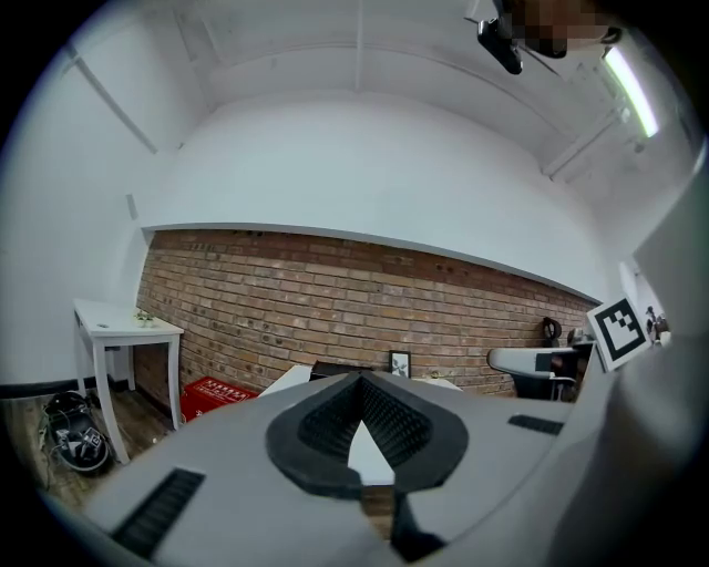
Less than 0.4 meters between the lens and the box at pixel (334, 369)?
no
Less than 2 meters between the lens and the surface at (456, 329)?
yes
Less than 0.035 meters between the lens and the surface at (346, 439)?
no
